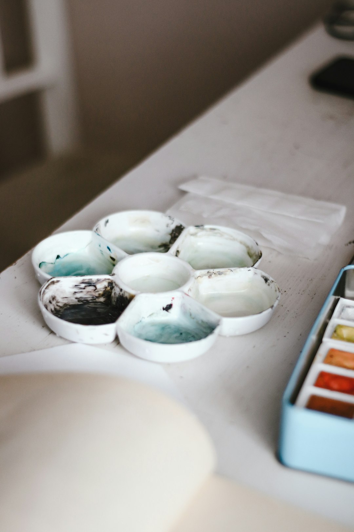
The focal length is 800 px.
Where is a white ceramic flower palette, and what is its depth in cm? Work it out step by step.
Pixel: (153, 285)
Edges: (36, 277), (278, 289)
Size in the image = sqrt((278 - 36)^2 + (289 - 277)^2) = 242 px
Actual size ≈ 12.7 cm
Distance from the camera = focal length * actual size / size in the image = 800 * 12.7 / 242 = 42.0 cm
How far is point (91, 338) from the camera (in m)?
0.392
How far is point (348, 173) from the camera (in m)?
0.570
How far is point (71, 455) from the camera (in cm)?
33.8
